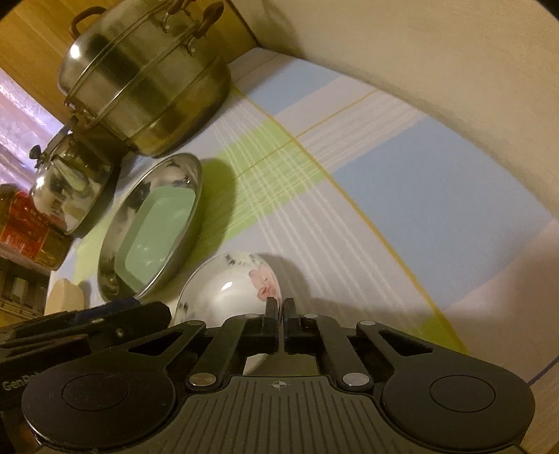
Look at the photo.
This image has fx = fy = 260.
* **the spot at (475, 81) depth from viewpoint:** 12 cm
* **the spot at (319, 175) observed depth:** 23 cm
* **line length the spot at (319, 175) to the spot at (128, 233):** 29 cm
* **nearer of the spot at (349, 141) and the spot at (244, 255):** The spot at (244, 255)
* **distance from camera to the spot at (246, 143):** 32 cm
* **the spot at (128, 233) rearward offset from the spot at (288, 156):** 8 cm
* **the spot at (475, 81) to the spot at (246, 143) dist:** 27 cm
